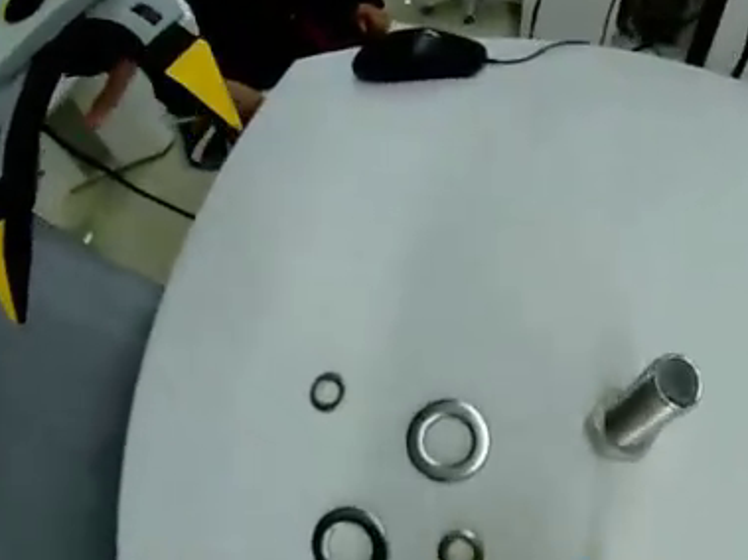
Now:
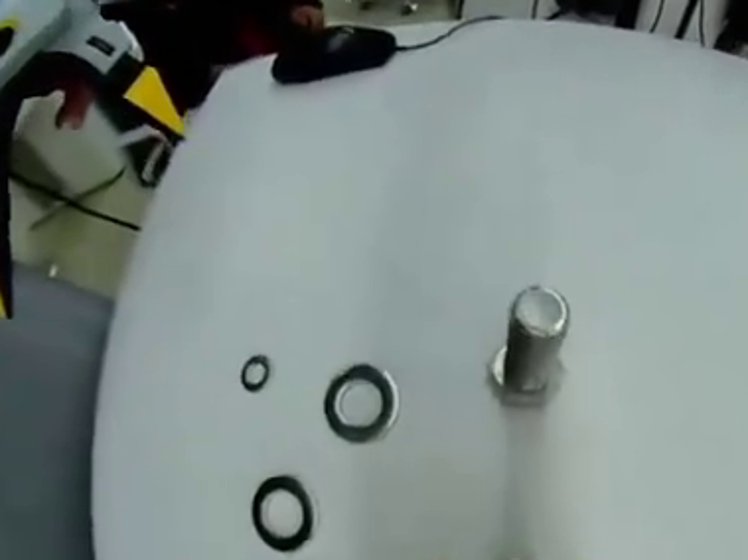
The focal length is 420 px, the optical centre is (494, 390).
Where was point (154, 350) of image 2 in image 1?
[208, 350]
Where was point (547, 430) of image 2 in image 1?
[636, 486]
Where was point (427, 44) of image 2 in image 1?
[518, 60]
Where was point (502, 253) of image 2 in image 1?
[600, 296]
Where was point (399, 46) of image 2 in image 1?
[489, 58]
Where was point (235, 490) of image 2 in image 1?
[296, 517]
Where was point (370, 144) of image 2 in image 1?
[460, 160]
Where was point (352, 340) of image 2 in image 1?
[440, 371]
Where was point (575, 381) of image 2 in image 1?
[666, 437]
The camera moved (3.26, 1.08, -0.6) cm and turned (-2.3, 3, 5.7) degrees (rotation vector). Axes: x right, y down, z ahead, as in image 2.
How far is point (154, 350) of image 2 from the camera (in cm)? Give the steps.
Match in image 1: (208, 350)
Lens distortion: too large to triangulate
Depth ≈ 18.7 cm
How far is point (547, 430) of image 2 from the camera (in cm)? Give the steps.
Match in image 1: (636, 486)
Lens distortion: too large to triangulate
Depth ≈ 18.1 cm
